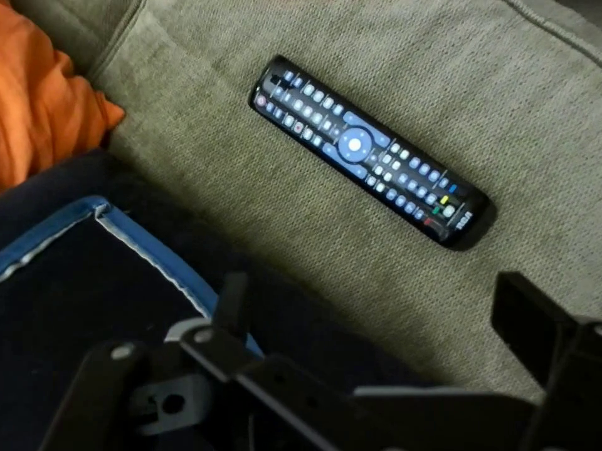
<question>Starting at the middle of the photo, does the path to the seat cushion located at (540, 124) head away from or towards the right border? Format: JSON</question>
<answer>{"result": "towards"}</answer>
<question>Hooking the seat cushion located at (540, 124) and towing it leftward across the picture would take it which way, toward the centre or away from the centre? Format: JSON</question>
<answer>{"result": "toward the centre"}</answer>
